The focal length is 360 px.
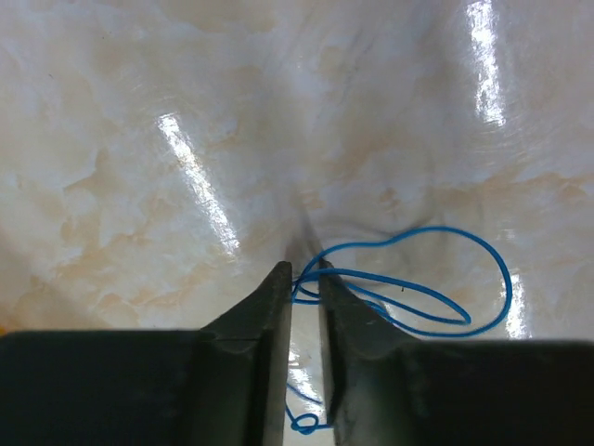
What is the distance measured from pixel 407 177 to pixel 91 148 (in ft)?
0.389

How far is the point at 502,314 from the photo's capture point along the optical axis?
15.7 centimetres

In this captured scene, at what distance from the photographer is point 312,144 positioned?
0.128 meters

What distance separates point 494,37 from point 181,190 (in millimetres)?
118

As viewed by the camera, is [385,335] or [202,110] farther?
[202,110]

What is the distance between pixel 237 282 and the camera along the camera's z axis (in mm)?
160

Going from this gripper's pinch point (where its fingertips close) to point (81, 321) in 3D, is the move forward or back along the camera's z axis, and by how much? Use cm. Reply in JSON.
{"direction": "forward", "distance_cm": 3.1}

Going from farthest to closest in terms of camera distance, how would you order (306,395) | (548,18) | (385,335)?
(306,395), (548,18), (385,335)

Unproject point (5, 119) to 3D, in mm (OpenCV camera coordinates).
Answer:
(-110, -39, 133)

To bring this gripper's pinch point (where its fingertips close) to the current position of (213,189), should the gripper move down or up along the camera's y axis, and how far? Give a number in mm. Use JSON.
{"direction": "up", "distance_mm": 32}

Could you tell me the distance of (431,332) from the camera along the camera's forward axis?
16.5 centimetres

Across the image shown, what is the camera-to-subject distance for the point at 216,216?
145 millimetres

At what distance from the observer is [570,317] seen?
6.08 inches

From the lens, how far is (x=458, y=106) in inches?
4.65

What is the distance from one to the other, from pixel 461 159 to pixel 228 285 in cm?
10.8

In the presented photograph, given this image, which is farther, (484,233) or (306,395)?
(306,395)

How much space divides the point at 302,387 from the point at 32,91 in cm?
17.6

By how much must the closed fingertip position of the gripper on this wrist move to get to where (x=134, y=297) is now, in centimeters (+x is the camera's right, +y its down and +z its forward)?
(-8.0, 1.6, 2.1)

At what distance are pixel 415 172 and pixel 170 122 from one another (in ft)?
0.293

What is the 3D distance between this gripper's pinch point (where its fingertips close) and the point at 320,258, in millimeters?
8

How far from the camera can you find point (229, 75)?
120mm

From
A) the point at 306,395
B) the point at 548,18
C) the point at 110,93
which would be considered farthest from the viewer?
the point at 306,395

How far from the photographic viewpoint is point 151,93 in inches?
4.90

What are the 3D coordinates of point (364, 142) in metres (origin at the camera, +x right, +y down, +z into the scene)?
(0.022, -0.028, 0.126)

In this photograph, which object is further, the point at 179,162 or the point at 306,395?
the point at 306,395

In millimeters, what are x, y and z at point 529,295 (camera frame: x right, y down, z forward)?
(96, 30, 151)

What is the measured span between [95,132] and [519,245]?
0.167 meters
